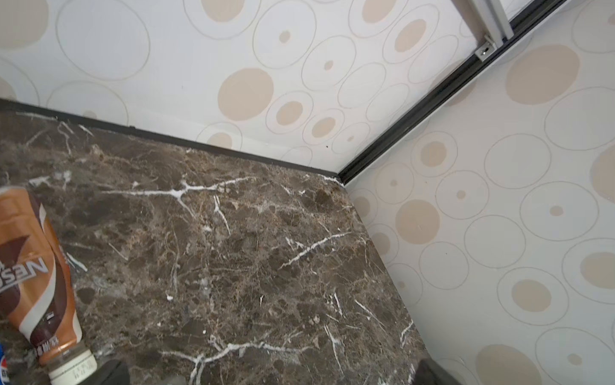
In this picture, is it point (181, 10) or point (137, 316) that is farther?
point (181, 10)

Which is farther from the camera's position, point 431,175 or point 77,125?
point 431,175

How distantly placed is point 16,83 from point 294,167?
0.511 meters

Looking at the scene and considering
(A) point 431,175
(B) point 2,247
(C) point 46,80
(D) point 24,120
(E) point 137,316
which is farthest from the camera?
(A) point 431,175

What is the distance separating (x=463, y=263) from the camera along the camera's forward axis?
68.4 cm

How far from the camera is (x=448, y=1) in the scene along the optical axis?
0.545m

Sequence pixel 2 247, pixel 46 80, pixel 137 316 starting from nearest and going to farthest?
pixel 2 247, pixel 137 316, pixel 46 80

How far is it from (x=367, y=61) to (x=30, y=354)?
0.618 metres

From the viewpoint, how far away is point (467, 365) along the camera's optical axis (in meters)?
0.658

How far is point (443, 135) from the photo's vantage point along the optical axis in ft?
2.407

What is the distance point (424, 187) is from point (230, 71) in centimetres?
52.7

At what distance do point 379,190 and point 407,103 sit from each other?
0.708 feet

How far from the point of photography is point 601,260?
558mm

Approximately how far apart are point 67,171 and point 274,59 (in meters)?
0.338

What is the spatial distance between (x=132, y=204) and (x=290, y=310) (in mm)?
269

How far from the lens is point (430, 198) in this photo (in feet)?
2.426

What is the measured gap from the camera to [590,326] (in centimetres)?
55.6

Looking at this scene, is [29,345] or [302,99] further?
[302,99]

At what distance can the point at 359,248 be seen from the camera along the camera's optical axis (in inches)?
26.75

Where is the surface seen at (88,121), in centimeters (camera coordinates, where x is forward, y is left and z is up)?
(37.8, 31.4, 9.5)

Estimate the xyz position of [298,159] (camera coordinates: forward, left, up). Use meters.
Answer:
(0.736, 0.028, 0.076)

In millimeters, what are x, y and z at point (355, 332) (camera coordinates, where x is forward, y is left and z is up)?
(510, -83, -234)

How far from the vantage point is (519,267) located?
62.3cm
